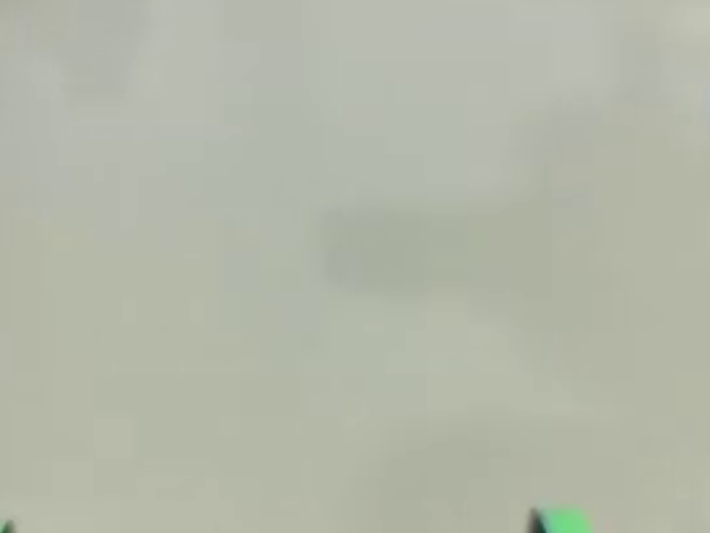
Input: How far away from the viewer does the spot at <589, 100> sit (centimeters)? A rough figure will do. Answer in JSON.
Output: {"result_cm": 37}
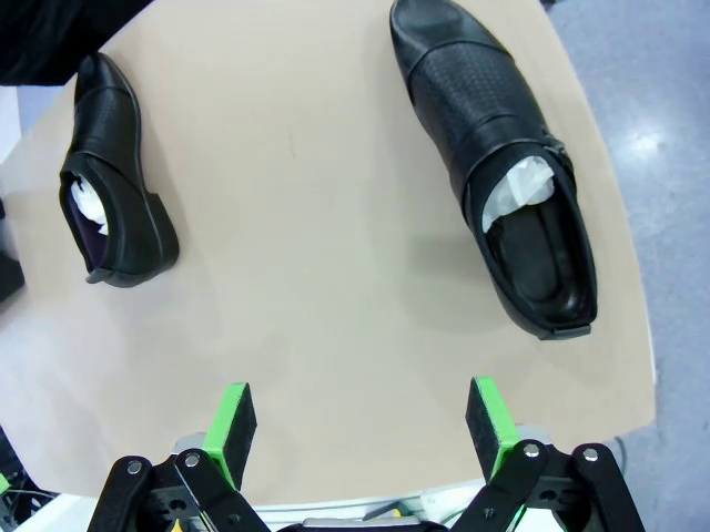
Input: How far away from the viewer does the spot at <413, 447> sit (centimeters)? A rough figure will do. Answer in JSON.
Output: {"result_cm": 36}
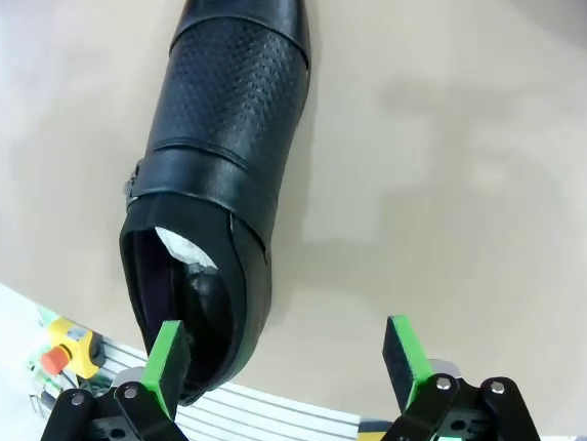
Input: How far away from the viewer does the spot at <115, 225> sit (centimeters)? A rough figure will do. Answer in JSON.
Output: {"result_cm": 28}
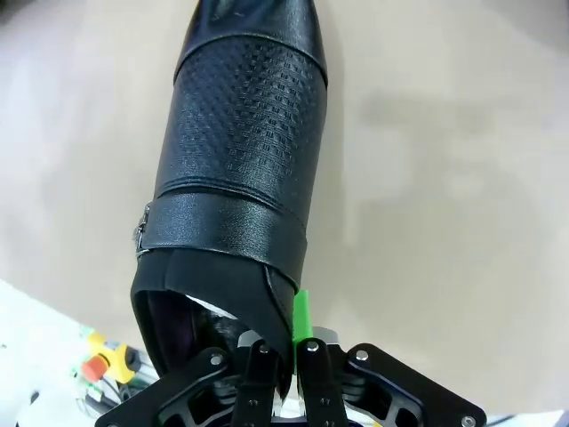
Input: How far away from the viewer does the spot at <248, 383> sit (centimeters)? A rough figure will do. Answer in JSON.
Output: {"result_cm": 9}
